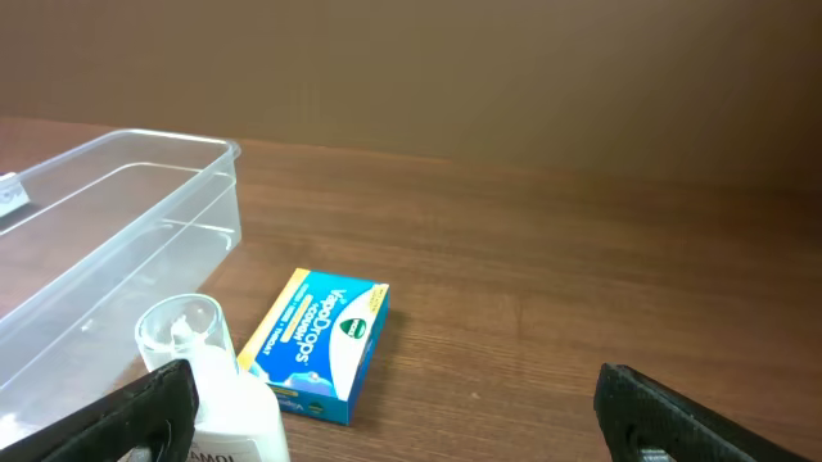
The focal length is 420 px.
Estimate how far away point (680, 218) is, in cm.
51.6
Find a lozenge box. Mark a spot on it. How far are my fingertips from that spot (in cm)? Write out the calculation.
Where the fingertips would meet: at (406, 382), depth ≈ 9.5 cm
Lozenge box: at (306, 352), depth ≈ 27.8 cm
Forward = object depth − fingertip depth = 27.8 − 9.5 = 18.3 cm
Right of the fingertips ≈ -6.7 cm
Down from the fingertips ≈ 4.7 cm
Distance = √(forward² + right² + down²) = √(18.3² + (-6.7)² + 4.7²) = 20.0 cm
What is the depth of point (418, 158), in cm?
61.9
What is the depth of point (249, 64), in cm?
58.3
